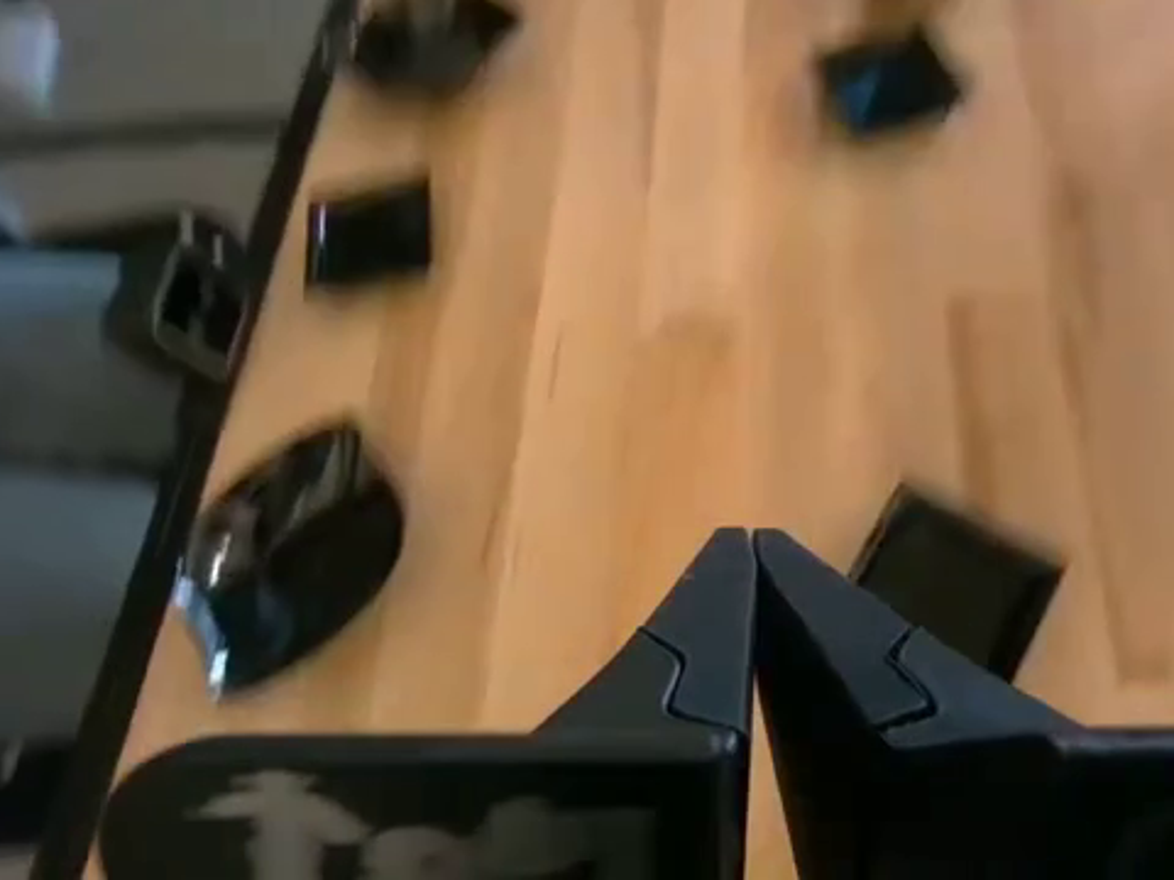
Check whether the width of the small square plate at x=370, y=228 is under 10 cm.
Yes.

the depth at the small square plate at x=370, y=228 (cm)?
About 38.4 cm.

